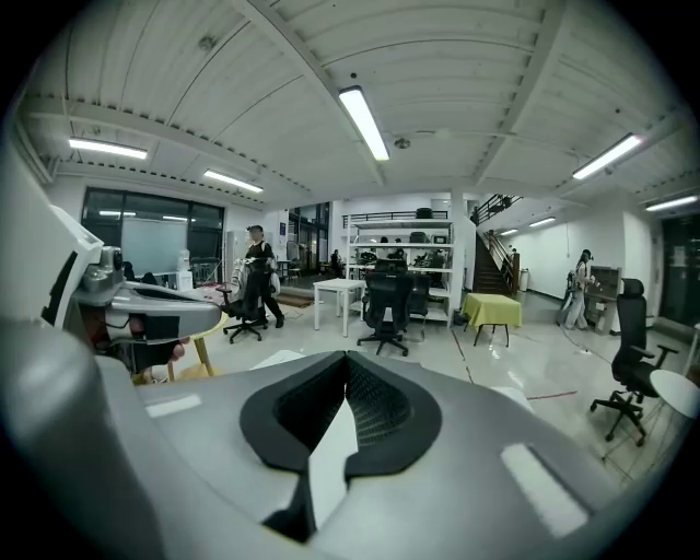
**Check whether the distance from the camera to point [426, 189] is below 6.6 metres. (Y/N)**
Y.

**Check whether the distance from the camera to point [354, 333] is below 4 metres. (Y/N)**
Y.

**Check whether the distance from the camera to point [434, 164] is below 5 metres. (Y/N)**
Y.

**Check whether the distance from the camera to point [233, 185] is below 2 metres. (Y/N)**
N.

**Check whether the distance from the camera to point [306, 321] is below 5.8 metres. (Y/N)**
Y.

